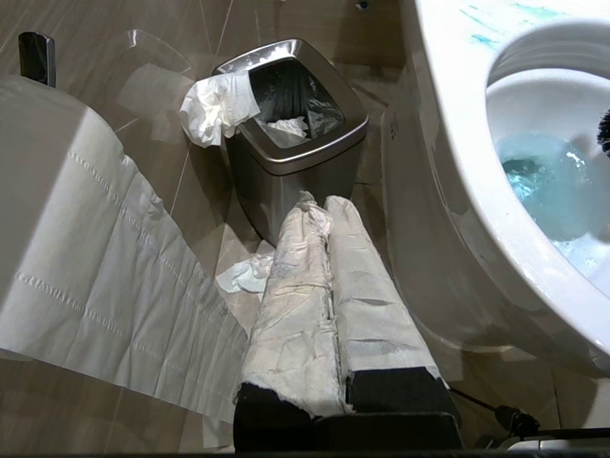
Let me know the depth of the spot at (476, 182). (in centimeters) 39.5 centimeters
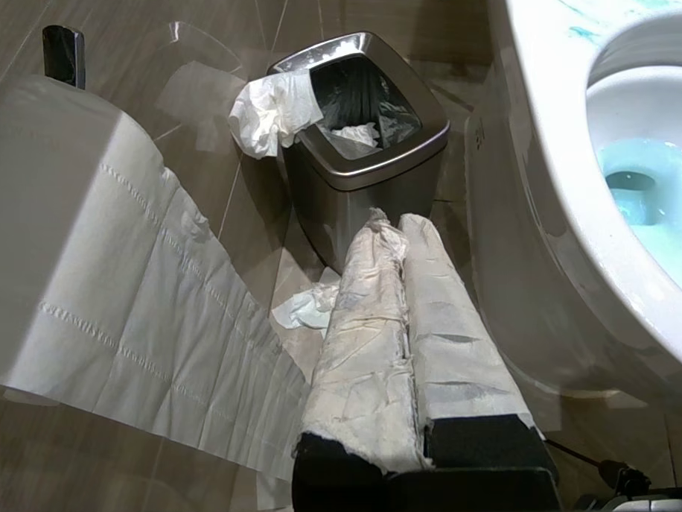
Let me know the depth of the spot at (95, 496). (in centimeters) 34.4 centimeters
